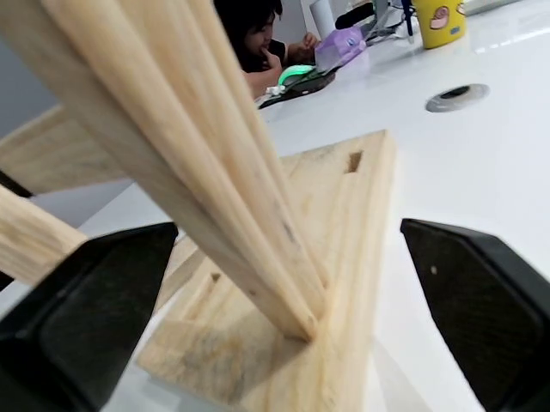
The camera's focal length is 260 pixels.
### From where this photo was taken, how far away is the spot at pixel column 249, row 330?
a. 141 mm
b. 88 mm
a.

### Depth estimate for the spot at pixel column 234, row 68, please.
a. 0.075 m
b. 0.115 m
a.

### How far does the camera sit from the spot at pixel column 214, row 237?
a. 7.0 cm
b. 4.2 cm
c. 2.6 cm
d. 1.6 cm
a.

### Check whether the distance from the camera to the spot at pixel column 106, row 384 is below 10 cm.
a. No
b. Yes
b.

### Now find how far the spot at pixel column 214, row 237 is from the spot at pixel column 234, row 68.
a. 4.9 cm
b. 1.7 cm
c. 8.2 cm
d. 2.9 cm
a.

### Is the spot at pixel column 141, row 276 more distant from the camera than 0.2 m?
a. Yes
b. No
b.

